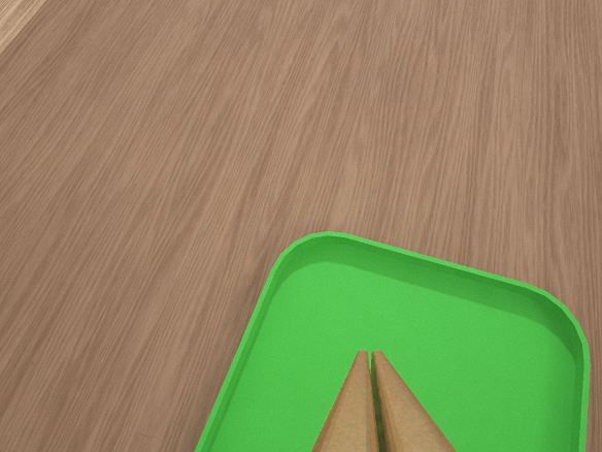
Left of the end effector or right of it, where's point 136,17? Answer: I'd say left.
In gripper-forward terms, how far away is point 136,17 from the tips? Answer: 334 millimetres.
